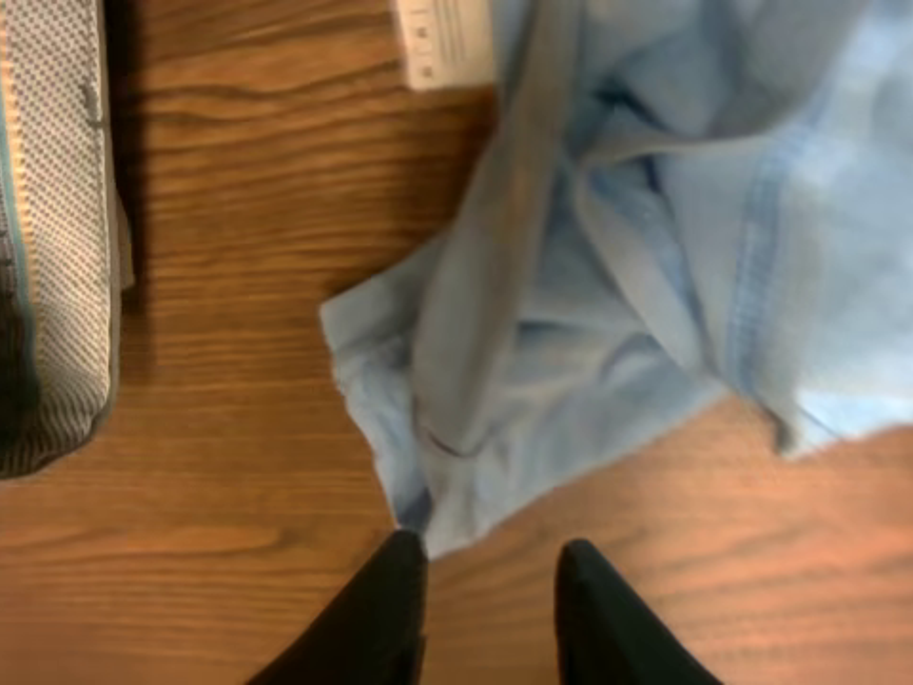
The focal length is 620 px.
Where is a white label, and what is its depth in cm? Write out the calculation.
Pixel: (444, 58)
Edges: (401, 46), (492, 38)
Apparent span = sqrt((492 - 401)**2 + (46 - 38)**2) = 91 px
Actual span ~ 2.2 cm
Depth = focal length * actual span / apparent span = 620 * 2.2 / 91 = 15.0 cm
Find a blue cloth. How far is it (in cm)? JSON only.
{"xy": [778, 219], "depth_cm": 14.8}
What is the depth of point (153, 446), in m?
0.23
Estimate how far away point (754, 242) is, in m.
0.15
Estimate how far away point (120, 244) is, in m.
0.17
